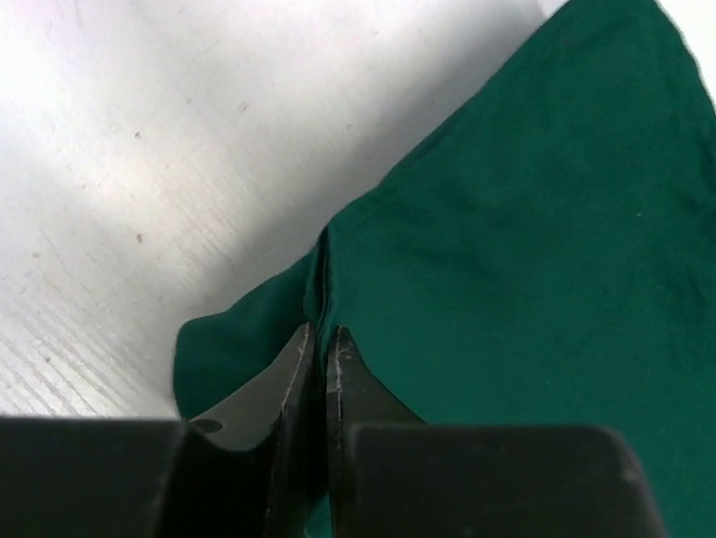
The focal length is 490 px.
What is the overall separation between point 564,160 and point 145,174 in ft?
0.637

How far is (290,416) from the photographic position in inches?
3.14

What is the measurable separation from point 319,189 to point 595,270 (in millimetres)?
152

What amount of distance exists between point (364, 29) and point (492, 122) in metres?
0.100

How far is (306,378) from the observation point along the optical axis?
0.099 m

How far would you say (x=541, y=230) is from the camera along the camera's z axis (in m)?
0.238

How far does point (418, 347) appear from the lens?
22.7cm

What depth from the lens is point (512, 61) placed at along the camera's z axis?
8.57 inches

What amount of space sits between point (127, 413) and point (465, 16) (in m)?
0.280

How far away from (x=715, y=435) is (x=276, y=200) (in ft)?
0.986

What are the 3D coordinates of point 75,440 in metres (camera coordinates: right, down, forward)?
(-0.019, 0.011, 0.031)

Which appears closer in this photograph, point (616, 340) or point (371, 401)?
point (371, 401)

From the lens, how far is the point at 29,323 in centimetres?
20.9

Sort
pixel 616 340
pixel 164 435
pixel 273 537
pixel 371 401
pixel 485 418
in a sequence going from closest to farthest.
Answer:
1. pixel 164 435
2. pixel 273 537
3. pixel 371 401
4. pixel 485 418
5. pixel 616 340

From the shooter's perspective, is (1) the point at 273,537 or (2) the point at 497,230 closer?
(1) the point at 273,537

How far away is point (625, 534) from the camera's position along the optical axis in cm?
2.9

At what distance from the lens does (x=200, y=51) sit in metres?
0.231

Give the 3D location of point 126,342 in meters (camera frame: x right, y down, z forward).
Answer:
(-0.108, 0.034, 0.224)

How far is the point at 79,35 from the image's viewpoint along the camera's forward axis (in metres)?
0.212

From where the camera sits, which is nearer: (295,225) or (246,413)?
(246,413)

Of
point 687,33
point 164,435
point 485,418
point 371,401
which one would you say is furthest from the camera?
point 687,33

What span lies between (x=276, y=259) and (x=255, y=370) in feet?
0.300

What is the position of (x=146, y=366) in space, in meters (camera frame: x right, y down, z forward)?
(-0.101, 0.046, 0.228)
